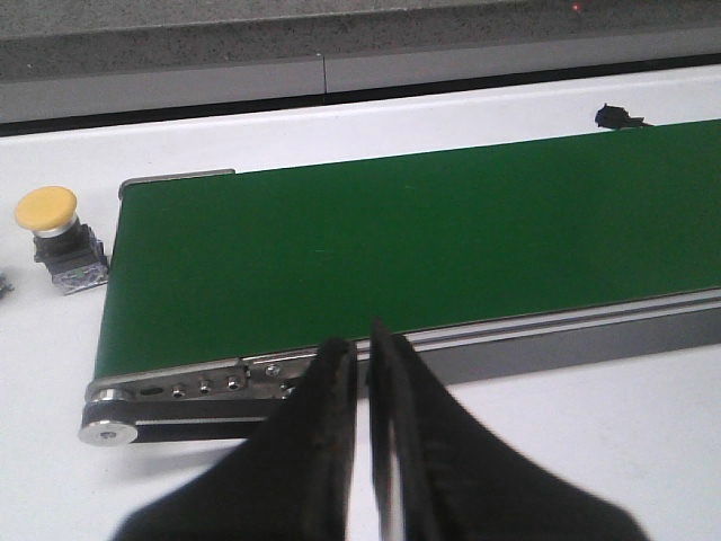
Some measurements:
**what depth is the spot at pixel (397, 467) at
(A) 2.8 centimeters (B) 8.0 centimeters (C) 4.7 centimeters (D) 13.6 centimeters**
(B) 8.0 centimeters

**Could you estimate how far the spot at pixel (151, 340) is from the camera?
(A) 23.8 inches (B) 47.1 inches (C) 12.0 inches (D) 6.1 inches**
(C) 12.0 inches

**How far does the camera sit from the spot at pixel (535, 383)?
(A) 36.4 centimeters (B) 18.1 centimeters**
(A) 36.4 centimeters

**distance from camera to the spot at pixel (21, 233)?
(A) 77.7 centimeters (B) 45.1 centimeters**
(B) 45.1 centimeters

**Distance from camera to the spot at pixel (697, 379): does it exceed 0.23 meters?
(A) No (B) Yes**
(B) Yes

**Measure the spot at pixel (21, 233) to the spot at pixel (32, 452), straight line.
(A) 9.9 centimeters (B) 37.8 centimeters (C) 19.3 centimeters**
(C) 19.3 centimeters

